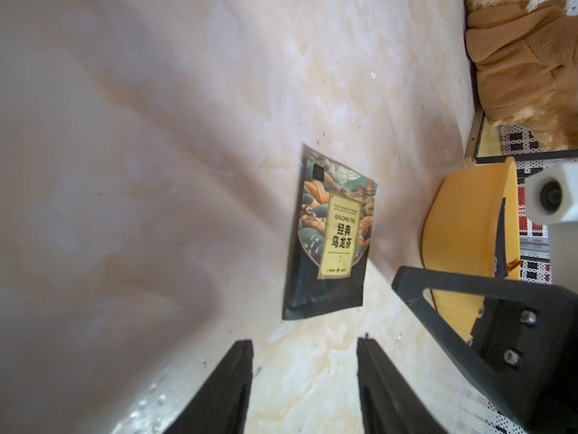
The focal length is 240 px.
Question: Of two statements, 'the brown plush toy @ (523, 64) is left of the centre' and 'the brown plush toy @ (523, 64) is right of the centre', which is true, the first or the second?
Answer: The second.

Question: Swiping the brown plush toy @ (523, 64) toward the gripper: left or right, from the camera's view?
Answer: Left.

